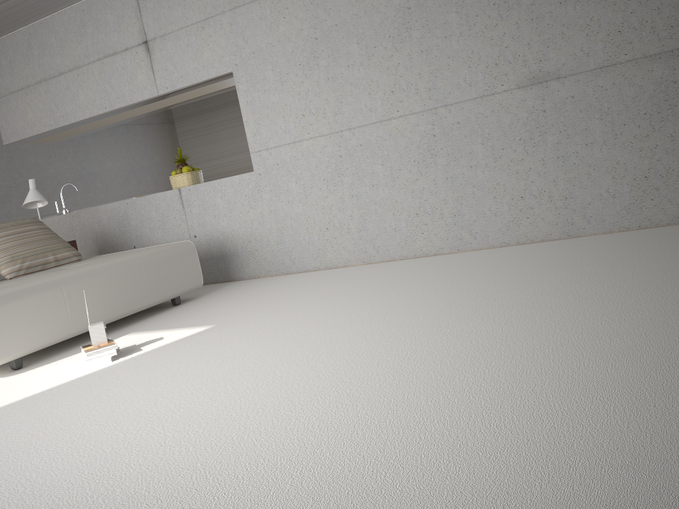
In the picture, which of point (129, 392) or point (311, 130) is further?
point (311, 130)

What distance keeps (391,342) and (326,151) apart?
116 inches

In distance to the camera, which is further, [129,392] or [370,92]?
[370,92]

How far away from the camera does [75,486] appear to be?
2.22 meters

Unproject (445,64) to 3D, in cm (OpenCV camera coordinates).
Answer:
(84, -150, 513)

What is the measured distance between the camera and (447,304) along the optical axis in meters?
3.67

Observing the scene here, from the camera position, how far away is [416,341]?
3087mm

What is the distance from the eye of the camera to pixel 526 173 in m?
5.03

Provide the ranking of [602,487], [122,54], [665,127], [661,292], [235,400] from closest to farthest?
1. [602,487]
2. [235,400]
3. [661,292]
4. [665,127]
5. [122,54]

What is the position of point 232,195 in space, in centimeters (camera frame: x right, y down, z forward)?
(-103, -57, 634)

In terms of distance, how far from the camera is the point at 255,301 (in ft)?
16.7

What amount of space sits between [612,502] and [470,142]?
13.0 feet

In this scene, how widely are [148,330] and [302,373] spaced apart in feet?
7.24

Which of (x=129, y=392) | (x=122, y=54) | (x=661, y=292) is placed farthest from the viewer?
(x=122, y=54)

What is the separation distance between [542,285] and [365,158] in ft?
7.78

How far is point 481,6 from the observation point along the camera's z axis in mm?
4916

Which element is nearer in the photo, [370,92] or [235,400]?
[235,400]

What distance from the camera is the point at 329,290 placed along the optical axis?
4890mm

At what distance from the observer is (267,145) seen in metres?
6.05

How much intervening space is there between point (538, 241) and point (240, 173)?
7.05m

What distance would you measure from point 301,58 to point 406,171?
138 cm

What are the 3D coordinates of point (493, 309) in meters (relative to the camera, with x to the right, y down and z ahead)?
(0.78, 0.28, 3.37)

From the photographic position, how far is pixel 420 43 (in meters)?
5.19
